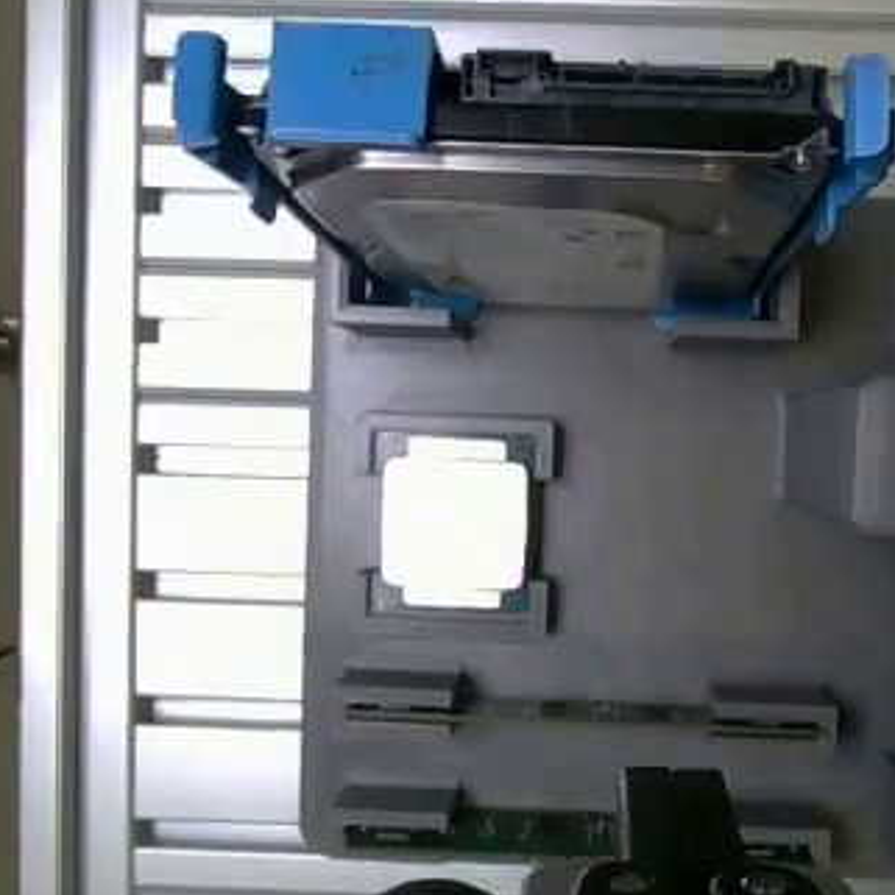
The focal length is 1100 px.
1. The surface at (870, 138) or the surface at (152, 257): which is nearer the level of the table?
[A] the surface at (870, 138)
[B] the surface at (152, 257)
[B]
